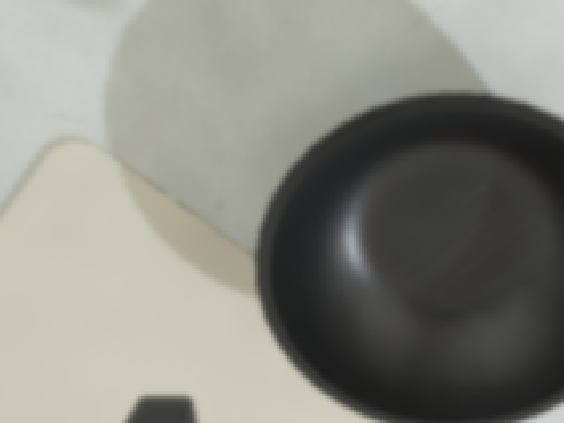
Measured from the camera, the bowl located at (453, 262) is 15.6 cm away.
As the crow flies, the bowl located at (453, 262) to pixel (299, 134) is 4.7 cm.
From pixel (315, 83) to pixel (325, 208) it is 2.8 cm.
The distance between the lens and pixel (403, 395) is 15.4 cm.
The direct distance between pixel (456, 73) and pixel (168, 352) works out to 10.6 cm.
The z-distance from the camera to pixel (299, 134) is 15.6 cm.
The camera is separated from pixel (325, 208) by 14.8 cm.
